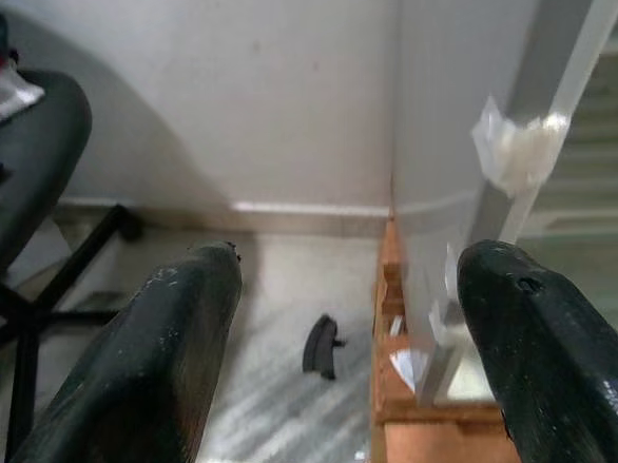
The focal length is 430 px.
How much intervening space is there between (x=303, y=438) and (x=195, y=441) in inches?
28.85

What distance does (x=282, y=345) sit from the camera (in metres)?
0.840

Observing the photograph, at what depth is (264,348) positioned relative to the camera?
2.759 ft

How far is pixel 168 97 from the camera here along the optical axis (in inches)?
30.44

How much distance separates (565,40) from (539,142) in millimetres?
47

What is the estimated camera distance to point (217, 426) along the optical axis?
761mm

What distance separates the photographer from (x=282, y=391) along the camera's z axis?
78.6 centimetres

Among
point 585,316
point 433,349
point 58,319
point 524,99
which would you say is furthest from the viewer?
point 58,319

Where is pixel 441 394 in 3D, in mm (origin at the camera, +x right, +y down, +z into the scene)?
(155, 192, 493)

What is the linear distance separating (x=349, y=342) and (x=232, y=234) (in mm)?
372

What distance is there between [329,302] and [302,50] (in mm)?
480

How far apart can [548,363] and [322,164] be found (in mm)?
785

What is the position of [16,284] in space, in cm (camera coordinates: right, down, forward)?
(-65.2, 11.8, 97.1)

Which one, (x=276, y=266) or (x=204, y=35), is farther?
(x=276, y=266)

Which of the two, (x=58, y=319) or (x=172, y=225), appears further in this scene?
(x=172, y=225)

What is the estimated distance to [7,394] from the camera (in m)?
0.840

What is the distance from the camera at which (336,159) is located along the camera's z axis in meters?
0.822

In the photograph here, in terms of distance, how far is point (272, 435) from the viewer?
742mm

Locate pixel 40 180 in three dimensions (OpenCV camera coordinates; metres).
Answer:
(-0.335, -0.063, 0.546)

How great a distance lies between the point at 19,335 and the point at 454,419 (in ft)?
2.625

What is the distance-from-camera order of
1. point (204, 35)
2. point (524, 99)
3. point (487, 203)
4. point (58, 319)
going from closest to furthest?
1. point (524, 99)
2. point (487, 203)
3. point (204, 35)
4. point (58, 319)

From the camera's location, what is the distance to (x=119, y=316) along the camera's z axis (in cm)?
6.6

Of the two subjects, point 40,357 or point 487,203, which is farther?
point 40,357
